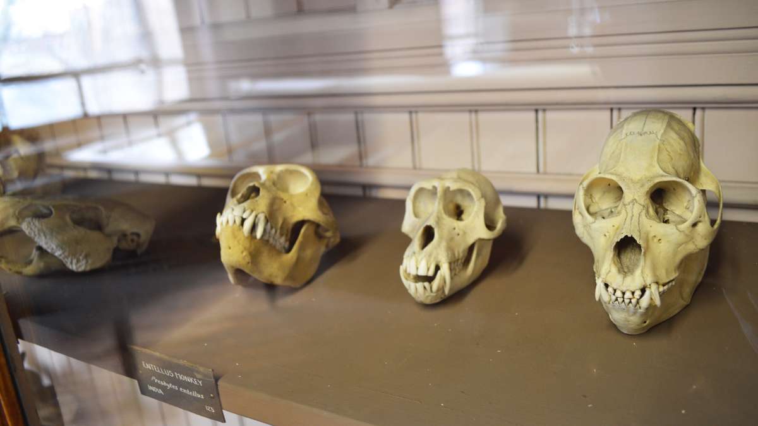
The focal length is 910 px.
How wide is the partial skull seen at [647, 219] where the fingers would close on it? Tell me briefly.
About 8.2 centimetres.
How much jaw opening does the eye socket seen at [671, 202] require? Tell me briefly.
I'd put it at 2.7 centimetres.
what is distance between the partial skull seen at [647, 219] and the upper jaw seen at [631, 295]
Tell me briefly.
4.3 centimetres
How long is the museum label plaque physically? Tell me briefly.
6.4 centimetres.
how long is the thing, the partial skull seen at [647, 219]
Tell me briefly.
I'd put the partial skull seen at [647, 219] at 12.4 centimetres.
